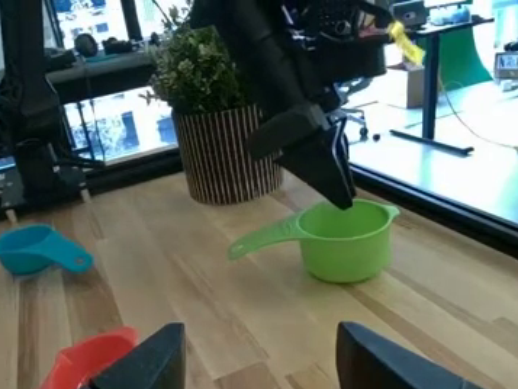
* **gripper tip distance to the light blue cup located at (31, 247) (meters):** 0.435
* **jaw tips to the separate red cup located at (95, 353) forward along the approach axis (meters):** 0.185
* **tool-frame up/down offset to the separate red cup located at (95, 353) (meters; count up as positive):** -0.117
* **side shift to align with the separate red cup located at (95, 353) (meters; count left as positive):** +0.099
